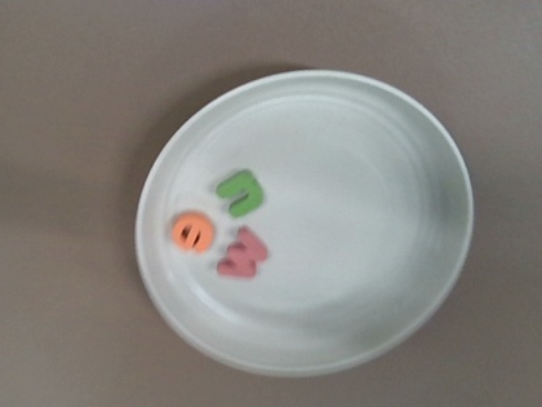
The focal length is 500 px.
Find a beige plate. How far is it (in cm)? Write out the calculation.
Location: (367, 190)
Edge pixels: (186, 341), (421, 106)
Span in the image = sqrt((421 - 186)^2 + (341 - 106)^2) = 332 px
Actual span ≈ 20.1 cm
Distance = focal length * actual span / span in the image = 500 * 20.1 / 332 = 30.3 cm
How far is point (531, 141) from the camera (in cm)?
29.4
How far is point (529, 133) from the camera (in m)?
0.292
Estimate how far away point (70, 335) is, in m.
0.359
